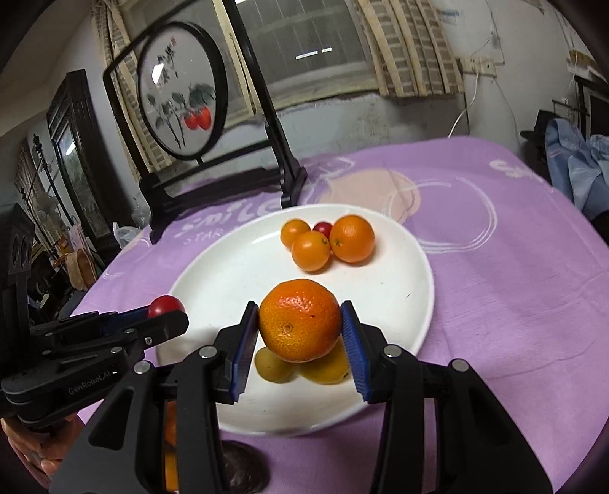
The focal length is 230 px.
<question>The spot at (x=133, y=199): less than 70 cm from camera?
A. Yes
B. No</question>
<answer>B</answer>
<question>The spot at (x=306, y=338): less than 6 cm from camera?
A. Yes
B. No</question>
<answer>B</answer>
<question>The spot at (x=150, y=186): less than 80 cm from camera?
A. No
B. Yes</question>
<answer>B</answer>
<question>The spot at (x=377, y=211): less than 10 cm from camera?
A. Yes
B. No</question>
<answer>B</answer>
